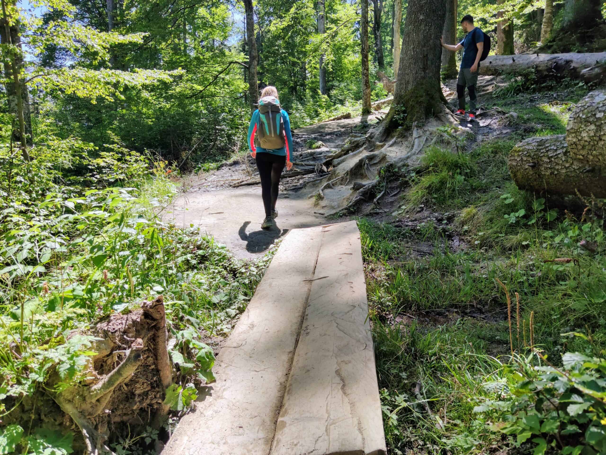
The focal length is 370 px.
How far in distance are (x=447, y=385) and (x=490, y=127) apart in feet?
23.2

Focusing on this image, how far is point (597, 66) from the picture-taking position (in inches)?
376

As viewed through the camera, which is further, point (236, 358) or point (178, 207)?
point (178, 207)

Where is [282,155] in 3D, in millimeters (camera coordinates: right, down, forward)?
(-352, -1203, 6238)

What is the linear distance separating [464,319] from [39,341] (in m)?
3.17

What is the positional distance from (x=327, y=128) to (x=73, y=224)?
11.7 meters

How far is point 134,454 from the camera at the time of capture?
6.65 feet

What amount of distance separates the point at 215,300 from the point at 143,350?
1.50 metres

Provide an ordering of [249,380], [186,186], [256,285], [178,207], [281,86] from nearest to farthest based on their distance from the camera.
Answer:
1. [249,380]
2. [256,285]
3. [178,207]
4. [186,186]
5. [281,86]

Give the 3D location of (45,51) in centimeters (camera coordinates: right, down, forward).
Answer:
(-528, -360, 761)

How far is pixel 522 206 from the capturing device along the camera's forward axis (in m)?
4.80

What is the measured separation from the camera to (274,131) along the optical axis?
234 inches

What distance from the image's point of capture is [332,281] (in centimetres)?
366

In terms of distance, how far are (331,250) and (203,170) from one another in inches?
391

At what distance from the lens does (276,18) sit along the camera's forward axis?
21.3 meters

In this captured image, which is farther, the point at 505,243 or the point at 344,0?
the point at 344,0

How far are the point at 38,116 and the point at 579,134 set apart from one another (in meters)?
28.5

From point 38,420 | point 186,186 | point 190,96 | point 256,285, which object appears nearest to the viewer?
point 38,420

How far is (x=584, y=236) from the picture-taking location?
3.76 meters

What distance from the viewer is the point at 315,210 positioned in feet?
24.9

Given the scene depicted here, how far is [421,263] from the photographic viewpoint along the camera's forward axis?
431 cm

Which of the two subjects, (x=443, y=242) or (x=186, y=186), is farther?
(x=186, y=186)

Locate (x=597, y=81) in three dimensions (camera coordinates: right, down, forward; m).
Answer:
(7.52, -3.73, 9.47)
